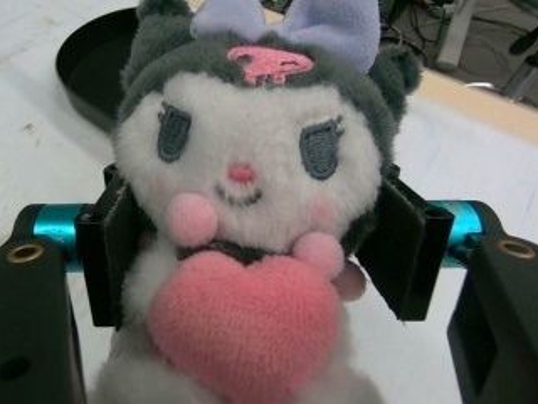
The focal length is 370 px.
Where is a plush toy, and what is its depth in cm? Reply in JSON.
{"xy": [261, 110], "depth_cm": 8.1}
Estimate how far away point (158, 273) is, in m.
0.084
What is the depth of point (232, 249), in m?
0.082
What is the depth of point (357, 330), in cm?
21.7
